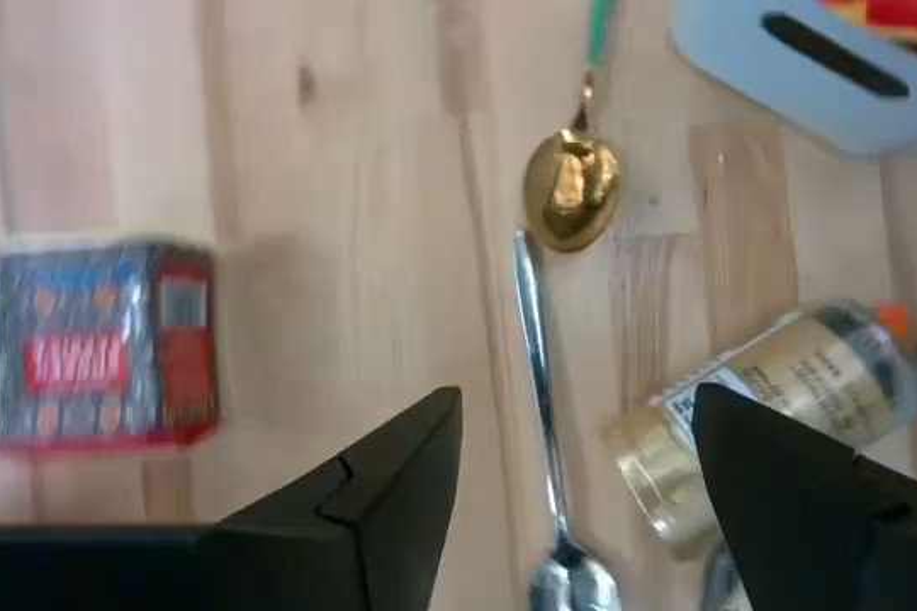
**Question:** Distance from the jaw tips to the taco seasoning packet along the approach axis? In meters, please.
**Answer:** 0.094 meters

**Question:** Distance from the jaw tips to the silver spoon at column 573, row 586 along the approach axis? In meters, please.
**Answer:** 0.083 meters

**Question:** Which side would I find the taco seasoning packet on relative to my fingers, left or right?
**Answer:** left

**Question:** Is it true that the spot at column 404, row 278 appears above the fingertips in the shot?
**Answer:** yes

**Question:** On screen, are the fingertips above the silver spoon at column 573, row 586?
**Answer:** yes

